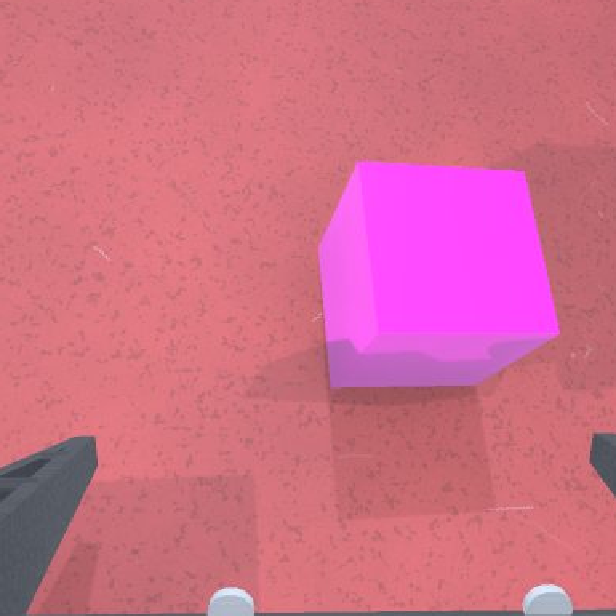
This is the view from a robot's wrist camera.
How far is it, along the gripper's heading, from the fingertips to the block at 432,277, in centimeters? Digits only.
1.6
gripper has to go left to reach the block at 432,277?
nope
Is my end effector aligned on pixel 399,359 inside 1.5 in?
yep
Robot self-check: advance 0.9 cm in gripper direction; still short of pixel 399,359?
yep
